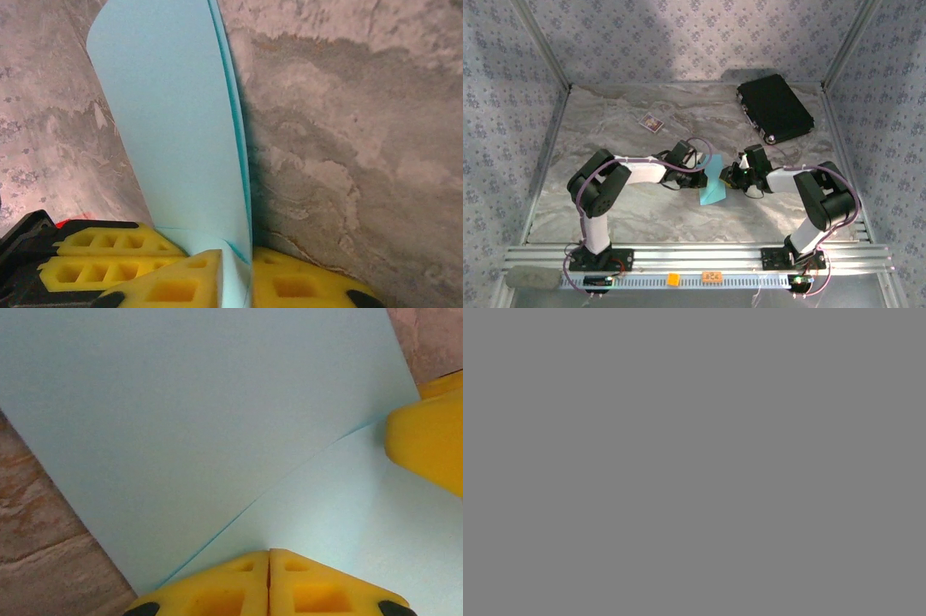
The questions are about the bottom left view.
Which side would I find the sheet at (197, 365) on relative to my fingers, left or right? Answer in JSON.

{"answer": "left"}

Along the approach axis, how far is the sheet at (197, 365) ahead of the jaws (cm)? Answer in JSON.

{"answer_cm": 0.5}

